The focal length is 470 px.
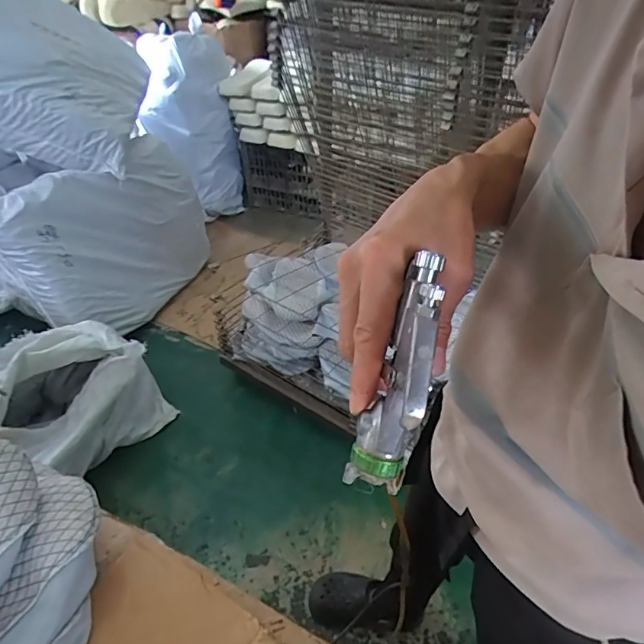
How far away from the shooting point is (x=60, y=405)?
1723 millimetres

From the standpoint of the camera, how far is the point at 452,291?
0.274 metres

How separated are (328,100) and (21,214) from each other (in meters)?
1.156

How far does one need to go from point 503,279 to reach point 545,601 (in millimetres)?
269

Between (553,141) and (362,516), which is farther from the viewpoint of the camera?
(362,516)

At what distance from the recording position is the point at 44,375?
157.4 cm

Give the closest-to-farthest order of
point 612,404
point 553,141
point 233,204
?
1. point 612,404
2. point 553,141
3. point 233,204

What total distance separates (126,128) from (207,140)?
0.635 m

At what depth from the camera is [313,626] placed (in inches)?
46.95

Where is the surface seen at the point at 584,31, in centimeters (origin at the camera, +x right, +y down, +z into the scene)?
(16.8, -18.6, 29.8)

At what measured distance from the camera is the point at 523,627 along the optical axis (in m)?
0.939

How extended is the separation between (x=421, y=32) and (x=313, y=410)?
115.3 centimetres

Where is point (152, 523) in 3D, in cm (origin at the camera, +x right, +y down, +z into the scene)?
(-51.2, 60.9, 141.1)

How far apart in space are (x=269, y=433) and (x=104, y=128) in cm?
130.5

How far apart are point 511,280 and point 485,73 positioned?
1102 millimetres

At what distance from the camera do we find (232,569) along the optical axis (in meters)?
1.293

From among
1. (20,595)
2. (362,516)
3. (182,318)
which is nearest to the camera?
(20,595)

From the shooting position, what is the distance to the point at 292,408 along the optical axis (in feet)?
5.287

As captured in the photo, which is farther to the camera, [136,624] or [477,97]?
[477,97]

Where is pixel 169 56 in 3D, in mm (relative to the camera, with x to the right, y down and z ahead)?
(-784, -1362, 2386)

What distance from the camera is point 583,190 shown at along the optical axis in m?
0.279

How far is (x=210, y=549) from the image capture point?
52.86 inches

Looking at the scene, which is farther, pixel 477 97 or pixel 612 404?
pixel 477 97
